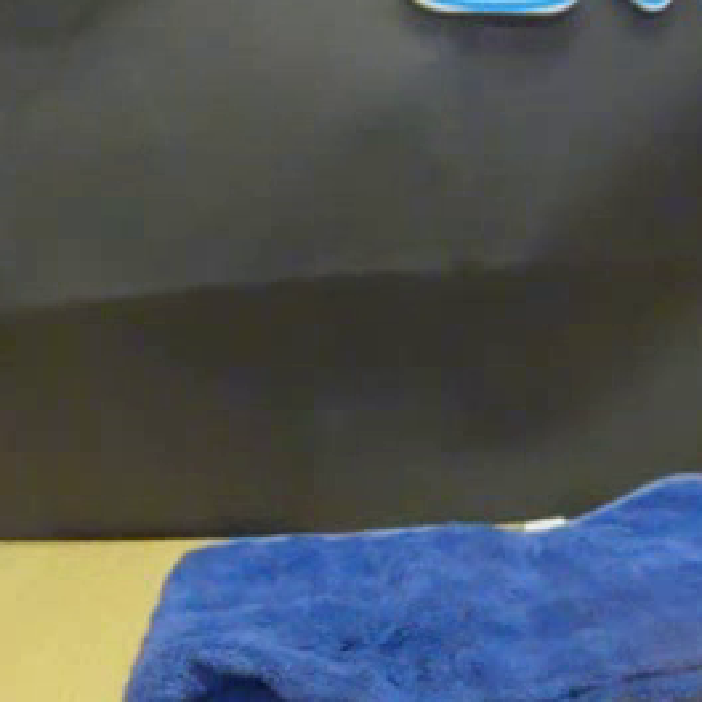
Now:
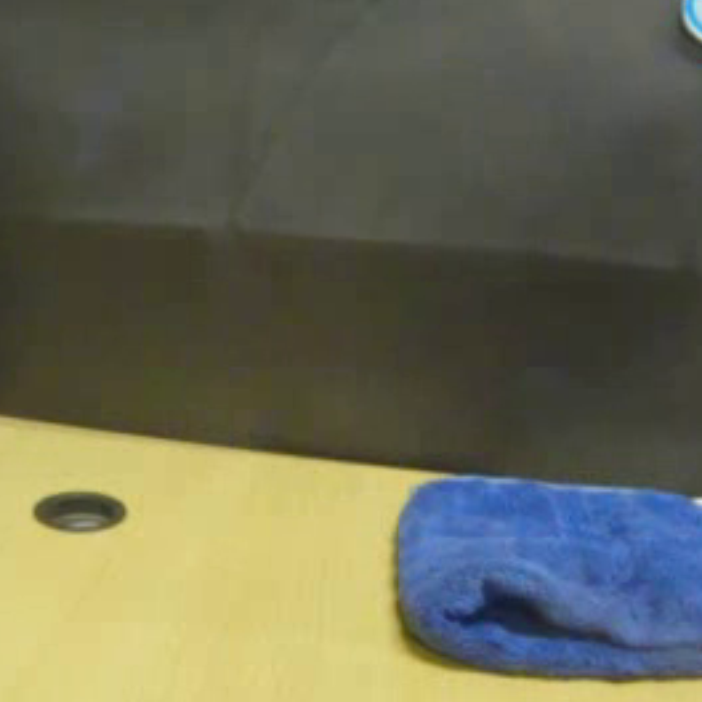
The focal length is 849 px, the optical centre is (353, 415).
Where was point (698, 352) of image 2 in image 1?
[501, 355]
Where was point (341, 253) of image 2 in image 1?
[77, 315]
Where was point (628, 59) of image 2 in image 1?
[355, 46]
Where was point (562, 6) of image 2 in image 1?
[264, 5]
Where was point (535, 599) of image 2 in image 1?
[260, 676]
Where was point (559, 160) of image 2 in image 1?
[290, 172]
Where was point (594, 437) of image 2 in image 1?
[405, 469]
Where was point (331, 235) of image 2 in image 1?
[62, 297]
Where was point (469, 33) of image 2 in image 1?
[167, 54]
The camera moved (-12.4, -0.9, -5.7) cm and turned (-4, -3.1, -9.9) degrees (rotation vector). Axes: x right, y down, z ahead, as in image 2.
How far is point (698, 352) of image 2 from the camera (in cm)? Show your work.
Same point in image 1: (501, 355)
Lens distortion: too large to triangulate
Estimated depth ≈ 61.2 cm
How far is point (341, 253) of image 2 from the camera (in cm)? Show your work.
Same point in image 1: (77, 315)
Lens distortion: too large to triangulate
Estimated depth ≈ 58.9 cm
